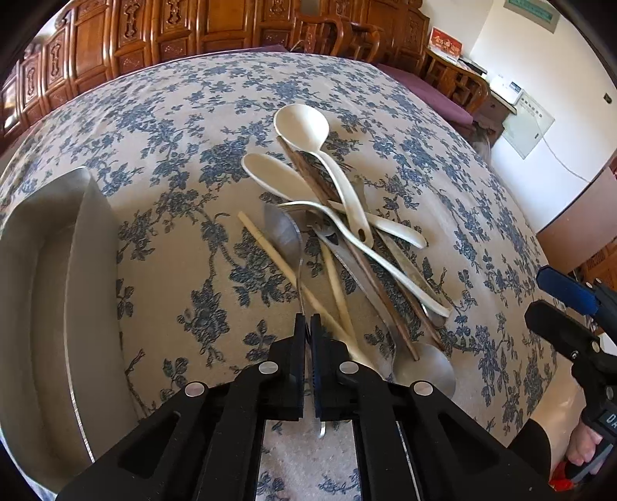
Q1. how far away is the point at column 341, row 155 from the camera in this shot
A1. Roughly 0.220m.

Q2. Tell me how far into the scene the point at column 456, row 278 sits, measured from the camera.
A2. About 0.177m from the camera.

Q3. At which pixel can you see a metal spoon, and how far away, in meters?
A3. column 284, row 235, 0.157m

